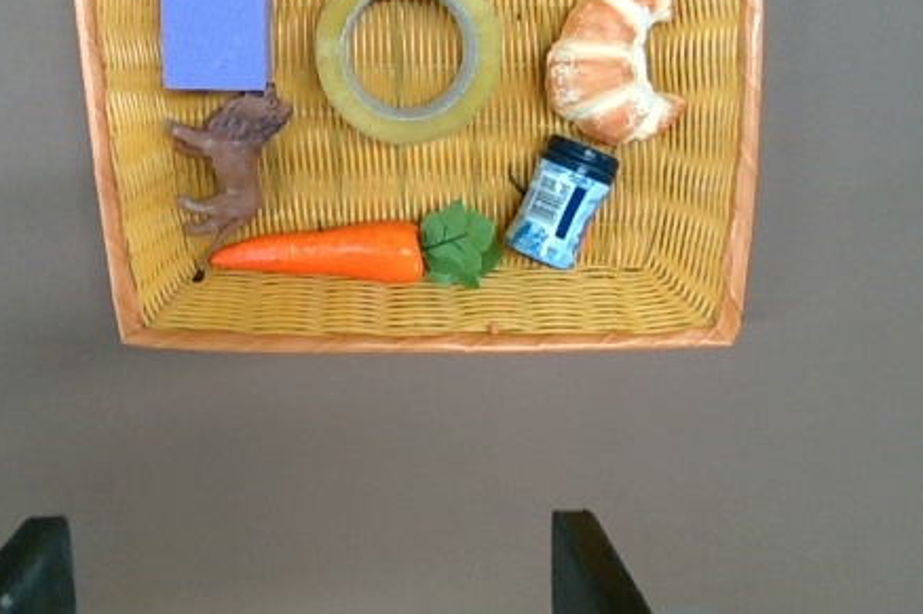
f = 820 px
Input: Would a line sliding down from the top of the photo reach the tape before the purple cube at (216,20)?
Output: no
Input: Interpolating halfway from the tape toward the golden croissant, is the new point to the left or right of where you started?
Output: right
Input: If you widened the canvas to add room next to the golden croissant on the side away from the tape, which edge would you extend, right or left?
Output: right
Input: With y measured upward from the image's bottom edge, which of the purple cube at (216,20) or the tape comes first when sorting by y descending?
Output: the purple cube
